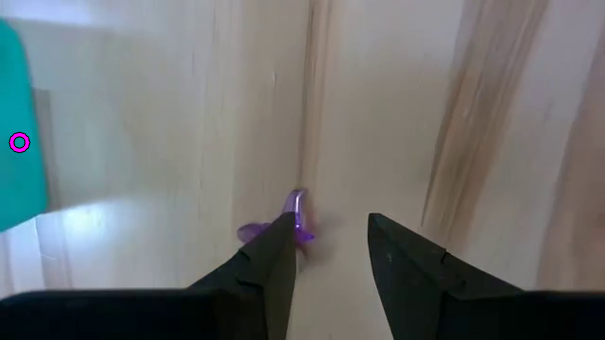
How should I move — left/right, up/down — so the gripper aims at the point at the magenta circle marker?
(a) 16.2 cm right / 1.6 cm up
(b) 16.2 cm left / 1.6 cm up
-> b
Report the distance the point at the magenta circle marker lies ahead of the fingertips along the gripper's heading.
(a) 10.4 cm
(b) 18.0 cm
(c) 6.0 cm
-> c
